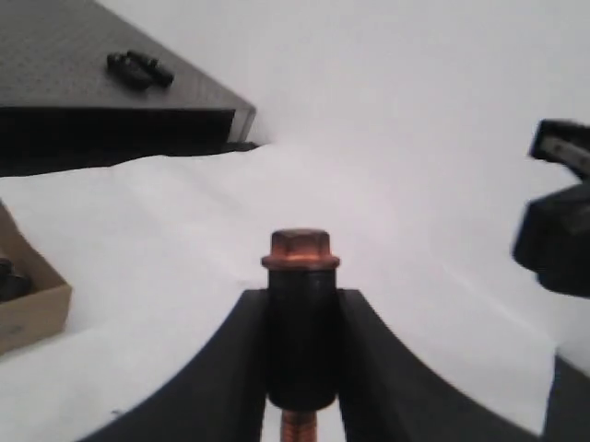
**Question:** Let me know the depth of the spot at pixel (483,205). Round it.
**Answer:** The camera is 69 centimetres from the spot at pixel (483,205).

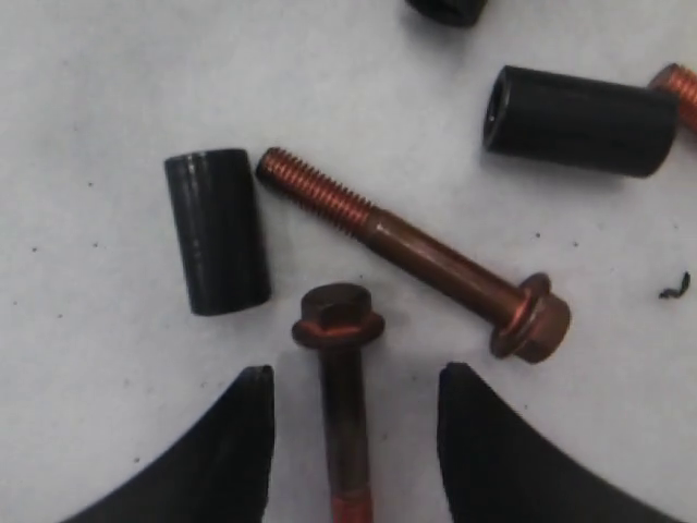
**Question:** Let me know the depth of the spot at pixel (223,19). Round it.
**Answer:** The camera is 12 centimetres from the spot at pixel (223,19).

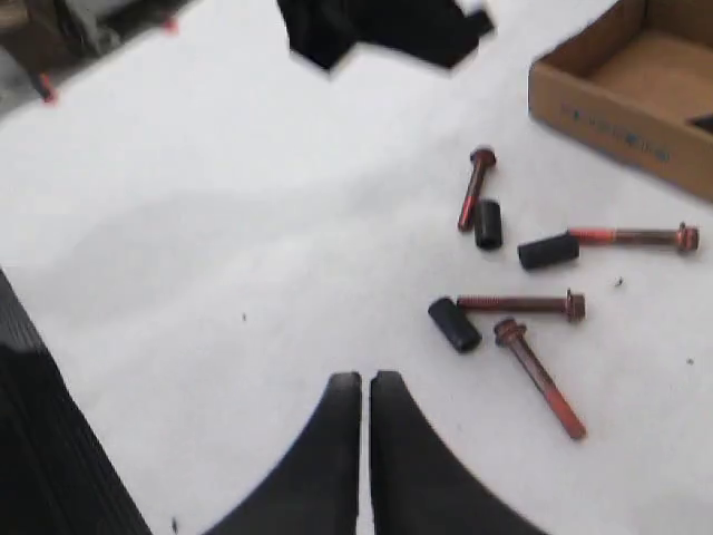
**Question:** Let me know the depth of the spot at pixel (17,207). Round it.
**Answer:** The camera is 51 centimetres from the spot at pixel (17,207).

